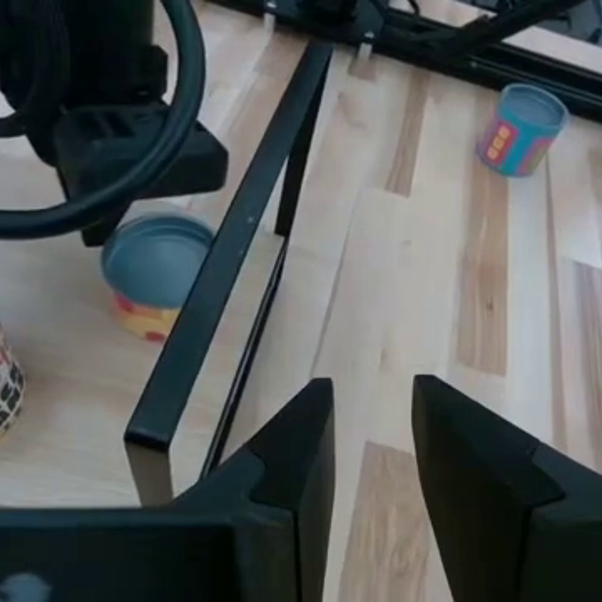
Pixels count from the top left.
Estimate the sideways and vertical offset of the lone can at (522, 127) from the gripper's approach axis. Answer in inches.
right by 6.4 inches, up by 1.6 inches
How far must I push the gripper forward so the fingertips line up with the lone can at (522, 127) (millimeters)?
402 millimeters
